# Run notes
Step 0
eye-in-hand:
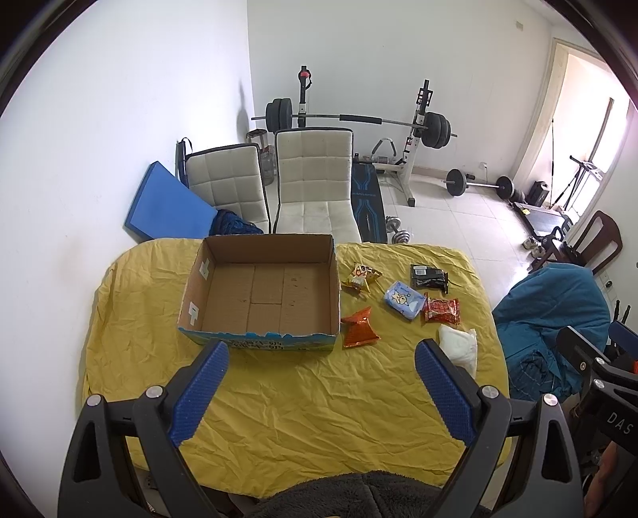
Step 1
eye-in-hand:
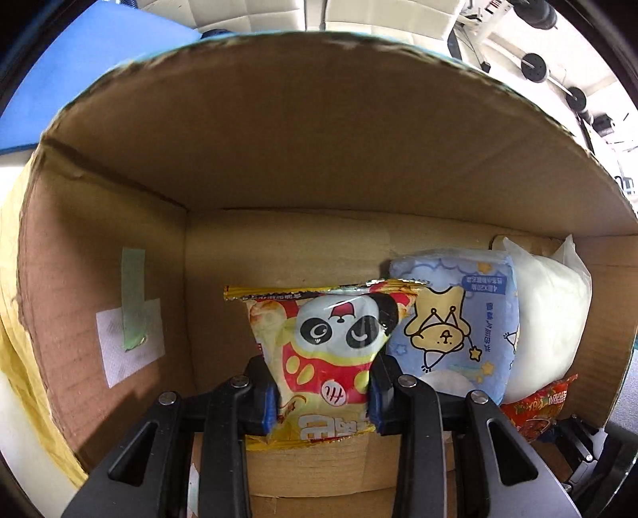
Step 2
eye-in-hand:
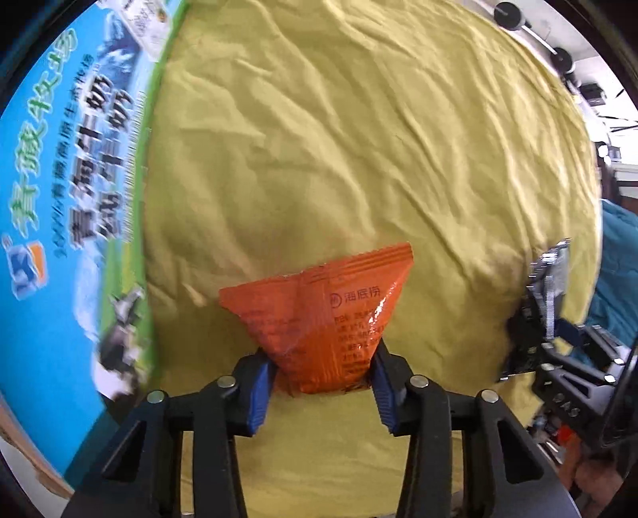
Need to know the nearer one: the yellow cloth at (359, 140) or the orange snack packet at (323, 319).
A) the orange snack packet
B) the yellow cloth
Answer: A)
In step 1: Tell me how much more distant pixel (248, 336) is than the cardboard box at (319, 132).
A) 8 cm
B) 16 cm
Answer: A)
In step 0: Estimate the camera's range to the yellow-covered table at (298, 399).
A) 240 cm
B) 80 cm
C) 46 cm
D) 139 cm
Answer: C)
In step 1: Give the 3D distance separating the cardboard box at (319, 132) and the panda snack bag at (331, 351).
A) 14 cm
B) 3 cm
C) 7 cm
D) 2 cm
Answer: C)
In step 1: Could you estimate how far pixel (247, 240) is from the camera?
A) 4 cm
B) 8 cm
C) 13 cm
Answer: C)
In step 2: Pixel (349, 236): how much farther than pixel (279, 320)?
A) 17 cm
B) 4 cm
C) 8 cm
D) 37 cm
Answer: B)
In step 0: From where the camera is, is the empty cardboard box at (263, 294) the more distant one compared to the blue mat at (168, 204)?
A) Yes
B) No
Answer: B)
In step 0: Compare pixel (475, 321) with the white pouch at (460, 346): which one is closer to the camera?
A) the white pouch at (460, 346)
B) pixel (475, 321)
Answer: A)
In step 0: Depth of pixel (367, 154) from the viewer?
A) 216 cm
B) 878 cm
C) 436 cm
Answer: A)
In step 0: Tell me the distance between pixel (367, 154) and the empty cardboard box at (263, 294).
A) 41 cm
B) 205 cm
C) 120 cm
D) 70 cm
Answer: B)
